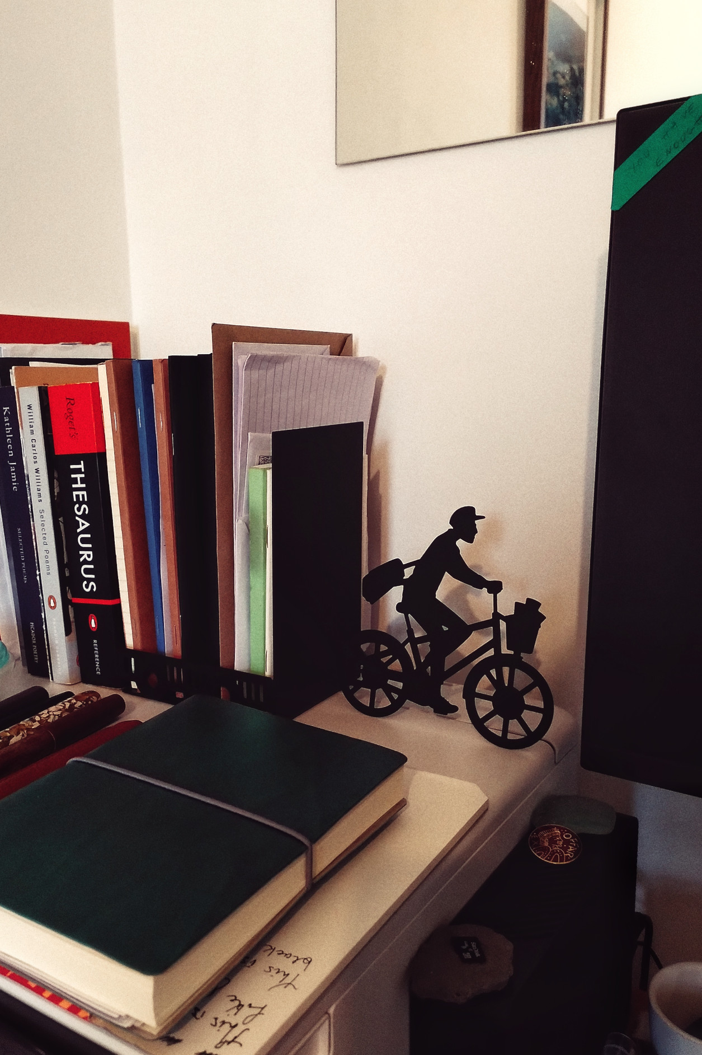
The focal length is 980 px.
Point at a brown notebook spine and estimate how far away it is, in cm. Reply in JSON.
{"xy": [166, 496], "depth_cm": 63.9}
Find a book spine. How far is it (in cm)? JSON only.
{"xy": [88, 530], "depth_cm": 66.5}
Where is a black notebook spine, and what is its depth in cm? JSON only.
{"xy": [194, 503], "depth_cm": 63.4}
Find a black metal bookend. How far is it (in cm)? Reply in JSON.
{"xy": [426, 655], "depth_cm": 63.2}
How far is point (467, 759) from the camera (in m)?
0.582
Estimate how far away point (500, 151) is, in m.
0.632
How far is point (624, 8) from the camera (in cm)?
57.0
